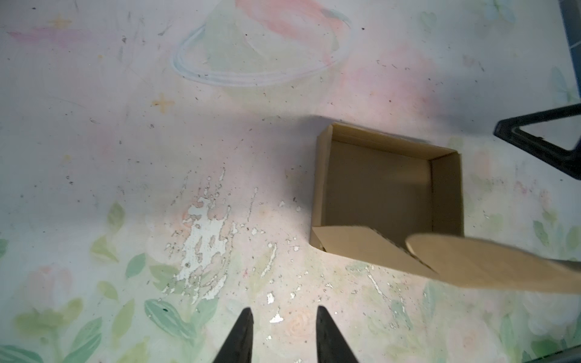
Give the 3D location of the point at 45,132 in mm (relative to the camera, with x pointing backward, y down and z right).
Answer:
(-221, -68, -257)

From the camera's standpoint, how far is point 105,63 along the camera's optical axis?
24.2cm

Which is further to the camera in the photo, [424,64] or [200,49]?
[424,64]

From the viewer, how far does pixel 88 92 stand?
23.5cm

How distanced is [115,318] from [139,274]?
4.6cm

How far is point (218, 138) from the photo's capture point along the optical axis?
26.1cm

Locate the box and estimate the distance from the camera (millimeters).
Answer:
[383,194], 303 millimeters

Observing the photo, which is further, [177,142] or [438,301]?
[438,301]

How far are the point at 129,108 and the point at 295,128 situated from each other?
204mm

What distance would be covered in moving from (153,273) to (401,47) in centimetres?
48.4

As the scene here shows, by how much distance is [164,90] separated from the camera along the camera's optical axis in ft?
0.831

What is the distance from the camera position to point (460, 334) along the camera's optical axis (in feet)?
1.012

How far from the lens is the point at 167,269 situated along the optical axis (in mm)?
231

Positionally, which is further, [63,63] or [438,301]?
[438,301]

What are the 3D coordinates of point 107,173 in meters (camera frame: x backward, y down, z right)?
(-0.229, -0.027, -0.197)

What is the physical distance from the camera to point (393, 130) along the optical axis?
0.322m

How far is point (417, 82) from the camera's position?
0.345 metres

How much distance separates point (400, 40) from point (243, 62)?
10.86 inches
